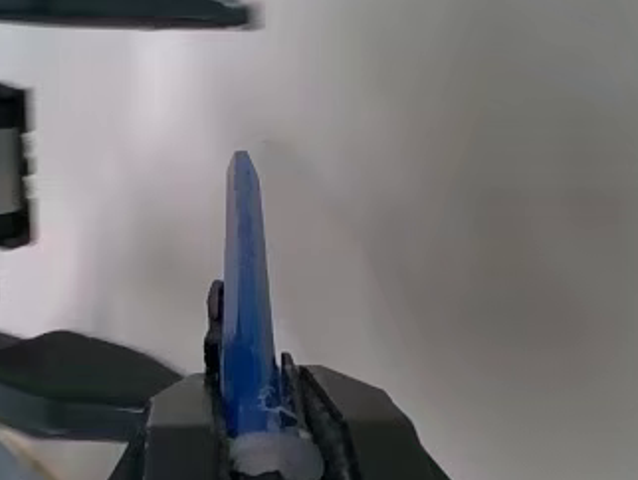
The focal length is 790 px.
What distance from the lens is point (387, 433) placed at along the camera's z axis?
7.6 centimetres

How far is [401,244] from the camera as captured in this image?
174mm

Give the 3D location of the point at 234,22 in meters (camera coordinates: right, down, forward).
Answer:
(-0.013, -0.033, 0.124)

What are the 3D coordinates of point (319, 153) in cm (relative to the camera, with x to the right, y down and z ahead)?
(0.0, -2.1, 19.6)

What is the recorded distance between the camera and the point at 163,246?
23.9 centimetres

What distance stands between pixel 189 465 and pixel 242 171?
7.2 cm

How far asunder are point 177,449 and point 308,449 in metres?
0.014

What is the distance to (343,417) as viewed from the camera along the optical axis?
0.078 m

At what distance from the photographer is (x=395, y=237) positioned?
0.176 metres

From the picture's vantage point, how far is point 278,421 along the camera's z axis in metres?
0.081

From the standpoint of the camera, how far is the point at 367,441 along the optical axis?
0.244 ft

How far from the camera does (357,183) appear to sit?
0.611 ft

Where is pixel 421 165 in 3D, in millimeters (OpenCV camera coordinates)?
(21, -16, 175)

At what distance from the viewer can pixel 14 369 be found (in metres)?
0.152
